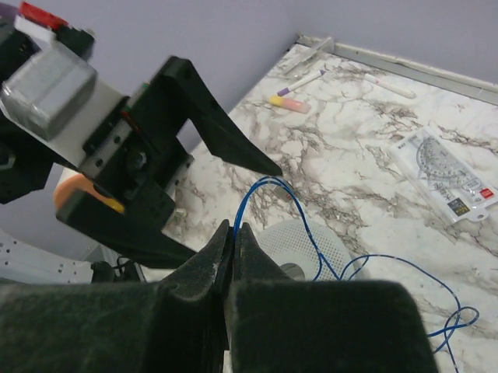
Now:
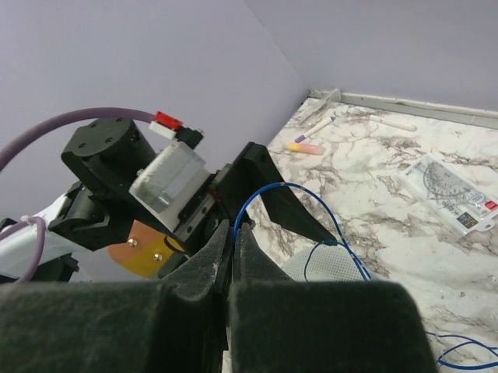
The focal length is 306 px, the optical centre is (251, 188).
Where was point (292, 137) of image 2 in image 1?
[274, 89]
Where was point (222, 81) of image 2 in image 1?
[199, 11]
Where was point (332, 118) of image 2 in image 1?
[322, 72]
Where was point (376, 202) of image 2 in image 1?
[362, 175]
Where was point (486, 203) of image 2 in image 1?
[482, 191]
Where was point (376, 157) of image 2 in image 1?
[367, 123]
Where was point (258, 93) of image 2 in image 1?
[240, 32]
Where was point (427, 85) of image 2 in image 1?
[436, 47]
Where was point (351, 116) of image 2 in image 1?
[343, 72]
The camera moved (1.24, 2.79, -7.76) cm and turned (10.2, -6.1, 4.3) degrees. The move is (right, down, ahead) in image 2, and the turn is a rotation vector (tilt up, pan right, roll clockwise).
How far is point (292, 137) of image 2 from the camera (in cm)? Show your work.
Match in image 1: (274, 89)
Lens distortion: small
Corrected for the turn = (274, 89) rotated by (-10.2, 6.1, -4.3) degrees = (300, 143)
Shift in x = 300 − 292 = 8 px, too small to triangulate
Depth by eye ≈ 90.4 cm
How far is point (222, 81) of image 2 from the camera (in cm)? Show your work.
Match in image 1: (199, 11)
Lens distortion: small
Corrected for the turn = (199, 11) rotated by (-10.2, 6.1, -4.3) degrees = (225, 82)
Shift in x = 225 − 222 = 3 px, too small to triangulate
Depth by eye ≈ 88.0 cm
